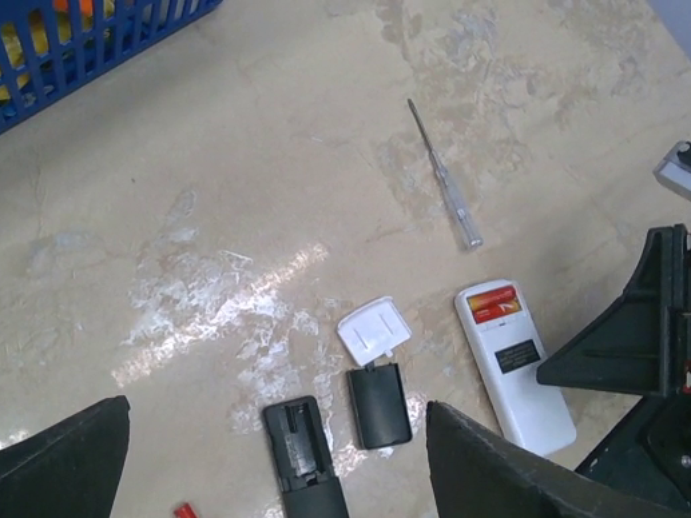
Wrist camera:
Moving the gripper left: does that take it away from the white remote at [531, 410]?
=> Yep
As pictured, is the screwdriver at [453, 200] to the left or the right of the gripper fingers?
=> Right
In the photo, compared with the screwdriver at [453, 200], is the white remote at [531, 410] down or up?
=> Down
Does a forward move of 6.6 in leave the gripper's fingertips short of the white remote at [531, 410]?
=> Nope
